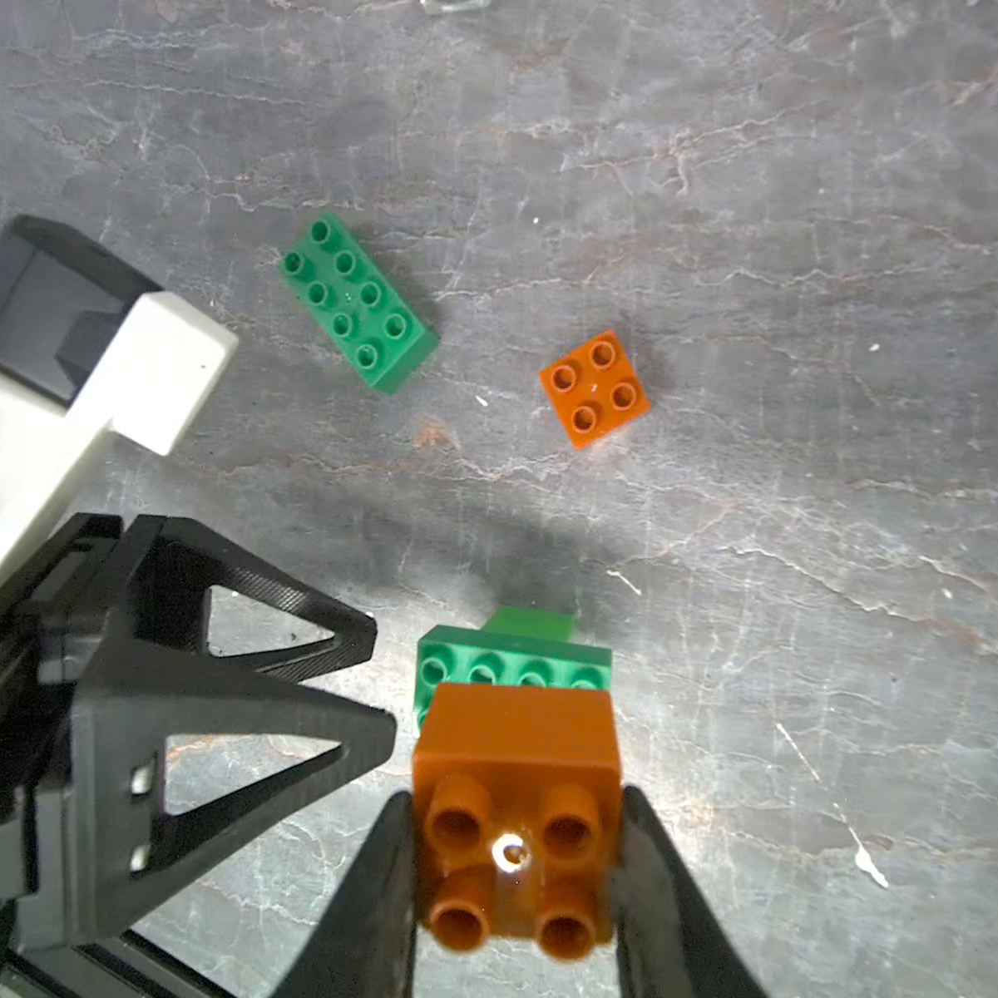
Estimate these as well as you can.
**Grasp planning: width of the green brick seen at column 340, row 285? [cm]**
3.1 cm.

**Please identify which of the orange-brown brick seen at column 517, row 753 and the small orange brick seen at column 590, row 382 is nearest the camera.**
The orange-brown brick.

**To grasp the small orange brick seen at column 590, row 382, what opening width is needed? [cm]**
3.1 cm.

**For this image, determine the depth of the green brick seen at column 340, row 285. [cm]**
22.7 cm.

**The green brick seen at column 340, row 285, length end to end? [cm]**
6.9 cm.

